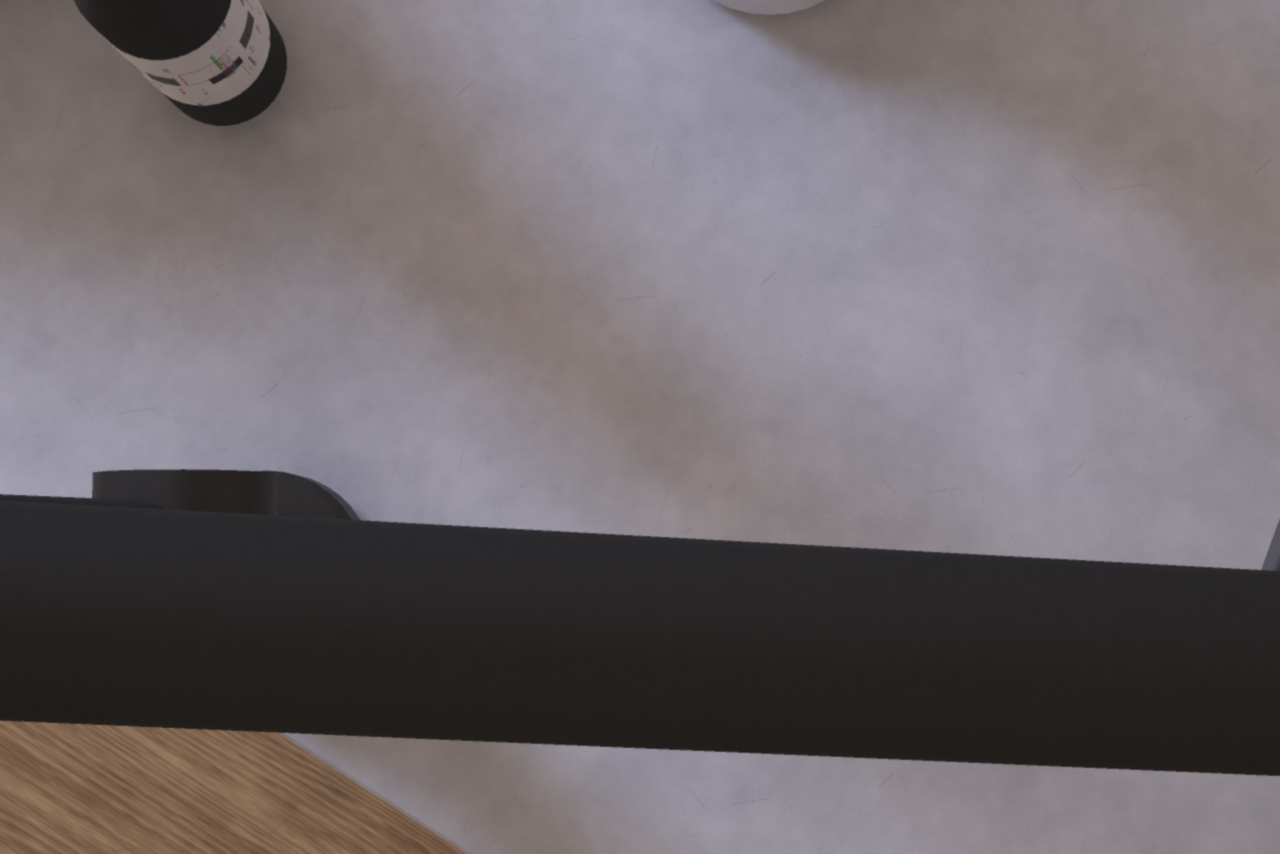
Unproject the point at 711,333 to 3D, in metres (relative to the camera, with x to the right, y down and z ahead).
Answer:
(0.033, -0.043, 0.857)

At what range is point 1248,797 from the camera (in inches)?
33.12

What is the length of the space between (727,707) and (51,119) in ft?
1.851

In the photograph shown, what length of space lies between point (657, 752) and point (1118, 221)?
1.067ft

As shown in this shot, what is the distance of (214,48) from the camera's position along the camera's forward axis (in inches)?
29.94

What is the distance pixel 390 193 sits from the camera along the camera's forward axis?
2.826ft

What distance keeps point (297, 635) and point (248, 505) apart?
0.817 ft

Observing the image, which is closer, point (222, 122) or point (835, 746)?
point (835, 746)

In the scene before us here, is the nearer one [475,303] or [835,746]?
[835,746]

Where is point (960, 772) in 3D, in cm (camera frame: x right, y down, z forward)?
(14.6, 15.7, 84.2)

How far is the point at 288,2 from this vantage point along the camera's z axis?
868 millimetres

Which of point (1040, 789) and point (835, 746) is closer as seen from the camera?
point (835, 746)

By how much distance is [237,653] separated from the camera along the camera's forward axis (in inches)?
16.41

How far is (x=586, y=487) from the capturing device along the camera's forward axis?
0.852 meters

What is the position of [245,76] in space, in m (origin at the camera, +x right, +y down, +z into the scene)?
(-0.173, -0.154, 0.812)

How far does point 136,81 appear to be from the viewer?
86.5cm

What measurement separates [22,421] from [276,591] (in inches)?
18.95

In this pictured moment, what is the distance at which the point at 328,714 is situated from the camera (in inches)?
16.81

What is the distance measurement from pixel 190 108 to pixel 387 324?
0.131 meters

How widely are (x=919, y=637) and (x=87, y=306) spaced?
21.38 inches

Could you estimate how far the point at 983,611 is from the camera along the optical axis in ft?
1.438
